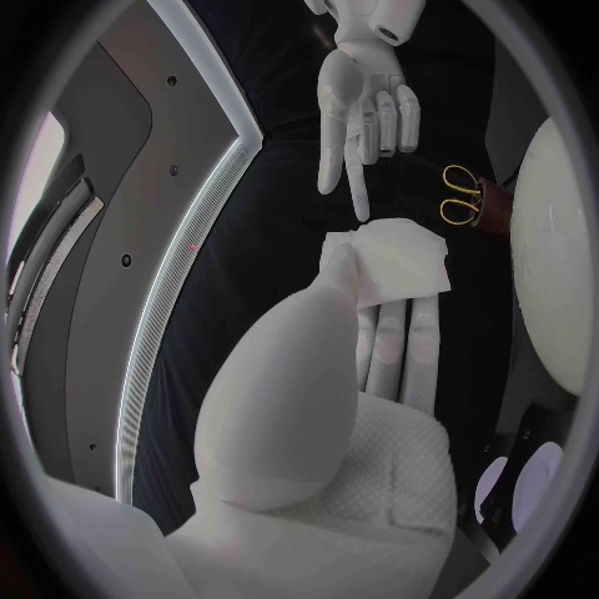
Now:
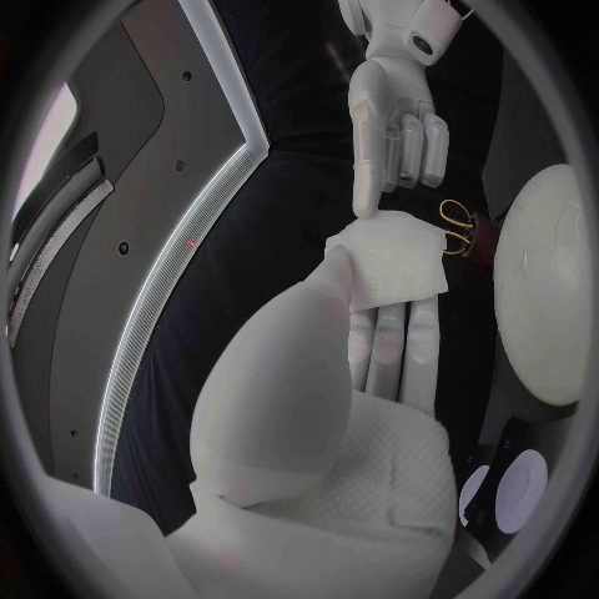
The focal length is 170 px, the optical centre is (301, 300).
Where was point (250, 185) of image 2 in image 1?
[247, 179]
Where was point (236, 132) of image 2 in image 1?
[228, 128]
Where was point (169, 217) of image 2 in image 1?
[168, 223]
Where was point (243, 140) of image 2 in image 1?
[236, 135]
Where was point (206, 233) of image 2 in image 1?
[207, 233]
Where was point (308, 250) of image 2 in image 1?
[310, 236]
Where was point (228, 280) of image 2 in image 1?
[232, 276]
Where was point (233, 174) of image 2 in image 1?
[229, 170]
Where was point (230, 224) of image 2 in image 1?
[229, 220]
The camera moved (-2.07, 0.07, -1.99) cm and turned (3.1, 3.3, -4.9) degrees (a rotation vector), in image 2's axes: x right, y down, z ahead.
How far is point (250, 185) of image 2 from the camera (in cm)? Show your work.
Same point in image 1: (247, 179)
Lens distortion: too large to triangulate
Depth by eye ≈ 118.6 cm
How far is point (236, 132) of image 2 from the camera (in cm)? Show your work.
Same point in image 1: (228, 128)
Lens distortion: too large to triangulate
Depth by eye ≈ 102.9 cm
